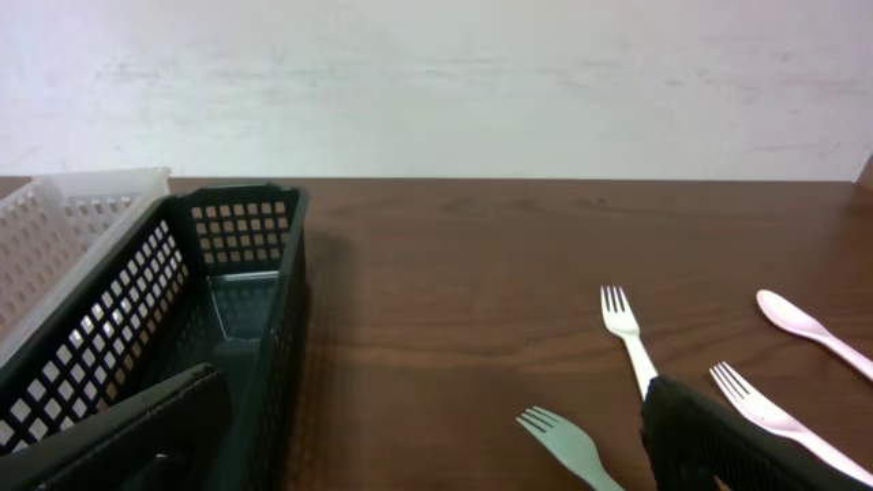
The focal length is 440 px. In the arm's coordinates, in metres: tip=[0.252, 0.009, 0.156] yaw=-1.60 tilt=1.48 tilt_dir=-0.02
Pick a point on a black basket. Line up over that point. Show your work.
Black basket: at (206, 307)
Spot straight below the gripper: below the picture
Error right in the picture ~ -0.208 m
Error up in the picture ~ 0.238 m
Picture right, in the arm's axes = (cos(yaw), sin(yaw)) = (cos(-1.60), sin(-1.60)) = (-0.029, -1.000)
Picture up, in the arm's axes = (-sin(yaw), cos(yaw)) = (1.000, -0.029)
Move = error right * picture right + error up * picture up = -0.208 * (-0.029, -1.000) + 0.238 * (1.000, -0.029) = (0.244, 0.201) m
Target = tip + move = (0.252, 0.009) + (0.244, 0.201) = (0.496, 0.210) m
Distance to move = sqrt(0.244**2 + 0.201**2) = 0.316 m
Lined up already (within 0.02 m)? 0.316 >= 0.02, so no
